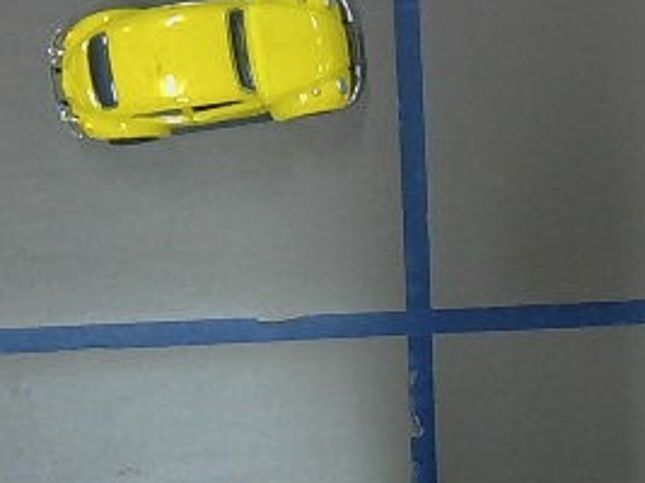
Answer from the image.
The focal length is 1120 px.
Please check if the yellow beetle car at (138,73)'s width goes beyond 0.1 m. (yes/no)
no
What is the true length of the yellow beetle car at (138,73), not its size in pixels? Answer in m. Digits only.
0.113
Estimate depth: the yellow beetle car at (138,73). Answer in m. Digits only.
0.397
